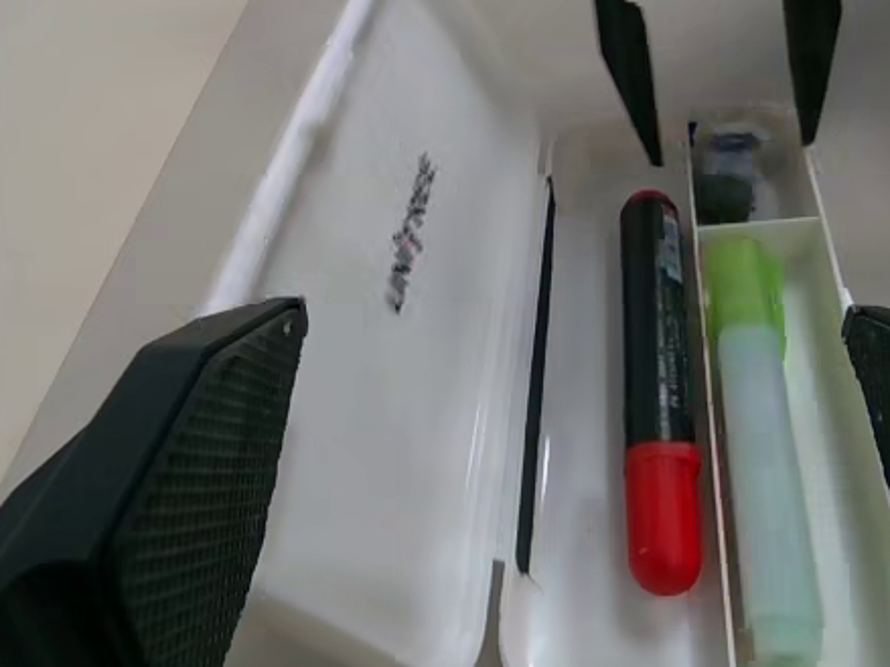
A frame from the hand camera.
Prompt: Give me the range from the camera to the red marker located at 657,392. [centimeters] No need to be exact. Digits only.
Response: 21

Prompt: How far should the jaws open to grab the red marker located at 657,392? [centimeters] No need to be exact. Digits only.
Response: 2

